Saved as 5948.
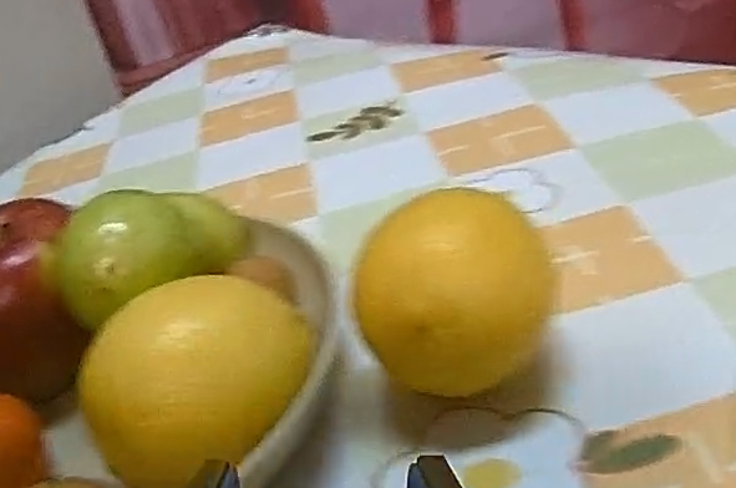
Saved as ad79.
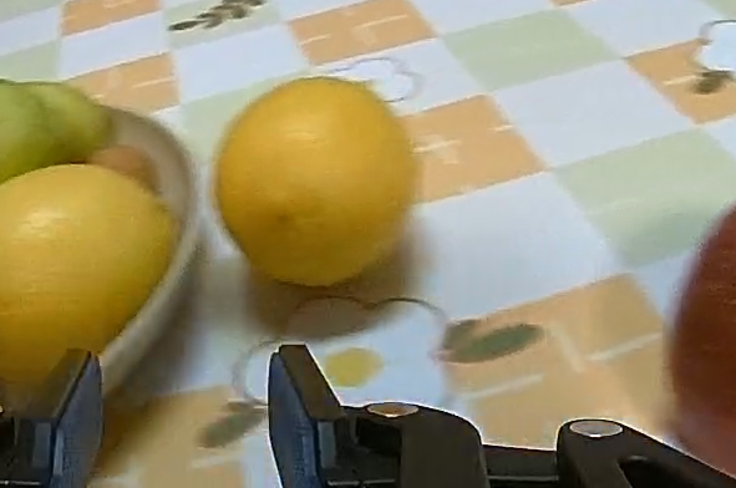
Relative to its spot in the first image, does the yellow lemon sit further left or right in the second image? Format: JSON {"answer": "left"}
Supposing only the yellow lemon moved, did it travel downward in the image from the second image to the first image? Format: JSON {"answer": "yes"}
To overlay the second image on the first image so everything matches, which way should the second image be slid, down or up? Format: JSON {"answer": "down"}
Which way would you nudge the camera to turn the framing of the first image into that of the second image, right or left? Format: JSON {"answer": "right"}
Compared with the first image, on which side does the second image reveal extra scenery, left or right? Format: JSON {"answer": "right"}
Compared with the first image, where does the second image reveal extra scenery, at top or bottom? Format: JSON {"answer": "bottom"}
